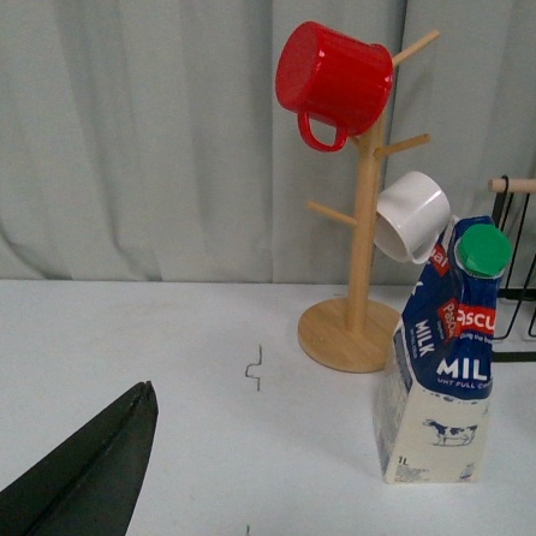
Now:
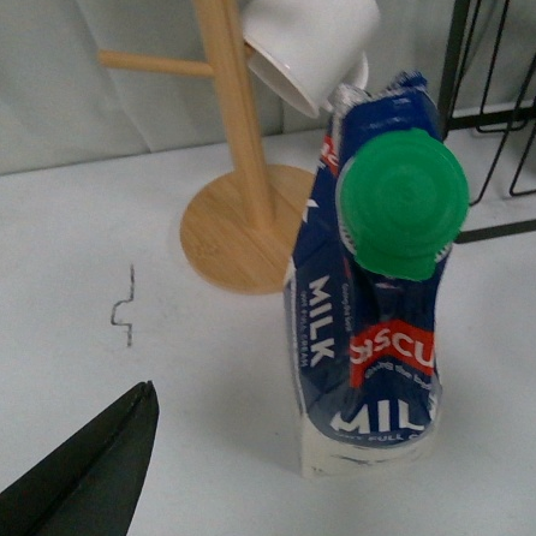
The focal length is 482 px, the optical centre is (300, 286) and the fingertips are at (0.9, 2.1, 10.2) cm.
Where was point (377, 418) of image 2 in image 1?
[462, 368]
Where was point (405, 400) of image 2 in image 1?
[477, 358]
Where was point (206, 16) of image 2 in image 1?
[363, 193]
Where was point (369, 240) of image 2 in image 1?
[472, 259]
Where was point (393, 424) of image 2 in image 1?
[470, 375]
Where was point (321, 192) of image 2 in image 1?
[426, 277]
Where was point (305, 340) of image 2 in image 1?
[415, 347]
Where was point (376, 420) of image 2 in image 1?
[462, 369]
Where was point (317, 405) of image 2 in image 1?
[426, 368]
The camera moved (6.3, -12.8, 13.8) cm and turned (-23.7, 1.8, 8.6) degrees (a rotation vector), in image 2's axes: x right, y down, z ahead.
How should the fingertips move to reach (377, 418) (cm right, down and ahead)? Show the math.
Match in image 1: (462, 368)
Lens distortion: small
With the camera's turn undone = (462, 368) rotated by (23.7, -1.8, -8.6) degrees = (444, 141)
Parallax in y = 141 − 418 = -277 px
Pixels from centre = 141 − 286 = -145 px
Depth = (focal length × move down − pixels from centre × move ahead) / parallax = (482 × (-12.8) − (-145) × 13.8) / (-277) = (-6169.6 − (-2001)) / (-277) = -4168.6 / (-277) = 15.0 cm
Right of the camera = (x − centre x) × depth / focal length = (377 − 300) × 15.0 / 482 = 2.4 cm
Down from the camera = (y − centre y) × depth / focal length = (418 − 286) × 15.0 / 482 = 4.1 cm
From the fingertips = (right, down, depth) − fingertips = (2.4, 4.1, 15.0) − (0.9, 2.1, 10.2) = (1.5, 2.0, 4.8) cm
Would closing now pinch that exact spot? no
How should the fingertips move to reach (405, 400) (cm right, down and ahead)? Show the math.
Match in image 1: (477, 358)
Lens distortion: small
With the camera's turn undone = (477, 358) rotated by (23.7, -1.8, -8.6) degrees = (459, 129)
Parallax in y = 129 − 400 = -271 px
Pixels from centre = 129 − 286 = -157 px
Depth = (focal length × move down − pixels from centre × move ahead) / parallax = (482 × (-12.8) − (-157) × 13.8) / (-271) = (-6169.6 − (-2166.6)) / (-271) = -4003 / (-271) = 14.8 cm
Right of the camera = (x − centre x) × depth / focal length = (405 − 300) × 14.8 / 482 = 3.2 cm
Down from the camera = (y − centre y) × depth / focal length = (400 − 286) × 14.8 / 482 = 3.5 cm
From the fingertips = (right, down, depth) − fingertips = (3.2, 3.5, 14.8) − (0.9, 2.1, 10.2) = (2.3, 1.4, 4.6) cm
Would closing now pinch that exact spot? no
